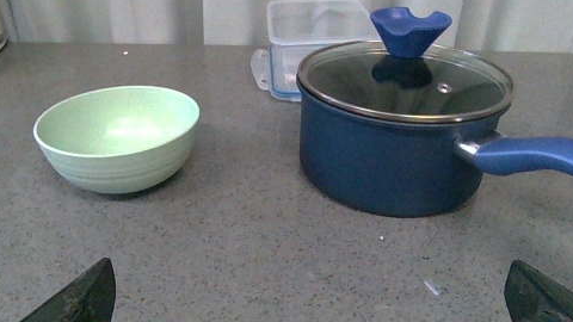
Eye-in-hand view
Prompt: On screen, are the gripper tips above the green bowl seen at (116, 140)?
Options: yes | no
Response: no

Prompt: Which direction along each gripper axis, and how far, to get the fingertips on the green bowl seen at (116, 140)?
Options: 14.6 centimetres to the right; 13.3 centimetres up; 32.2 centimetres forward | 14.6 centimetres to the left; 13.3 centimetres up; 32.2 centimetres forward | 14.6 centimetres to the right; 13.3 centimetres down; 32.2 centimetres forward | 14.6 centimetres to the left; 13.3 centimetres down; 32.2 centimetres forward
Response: 14.6 centimetres to the left; 13.3 centimetres down; 32.2 centimetres forward

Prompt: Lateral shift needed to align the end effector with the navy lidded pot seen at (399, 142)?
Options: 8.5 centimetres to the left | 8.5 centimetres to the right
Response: 8.5 centimetres to the right

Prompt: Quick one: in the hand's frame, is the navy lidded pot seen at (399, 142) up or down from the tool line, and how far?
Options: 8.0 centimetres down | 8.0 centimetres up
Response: 8.0 centimetres down

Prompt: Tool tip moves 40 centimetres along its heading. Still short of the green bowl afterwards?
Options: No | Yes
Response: No

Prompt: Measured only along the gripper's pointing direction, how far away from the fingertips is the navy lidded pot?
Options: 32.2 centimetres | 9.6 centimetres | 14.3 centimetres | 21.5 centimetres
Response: 21.5 centimetres

